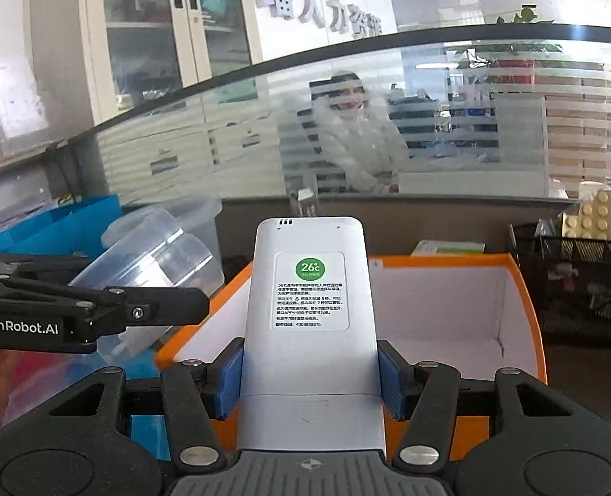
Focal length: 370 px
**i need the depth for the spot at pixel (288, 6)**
2.218m.

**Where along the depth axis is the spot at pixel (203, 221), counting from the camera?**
The spot at pixel (203, 221) sits about 0.423m away.

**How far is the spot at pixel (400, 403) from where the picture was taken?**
0.090m.

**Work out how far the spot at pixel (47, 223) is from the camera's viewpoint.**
0.706m or so.

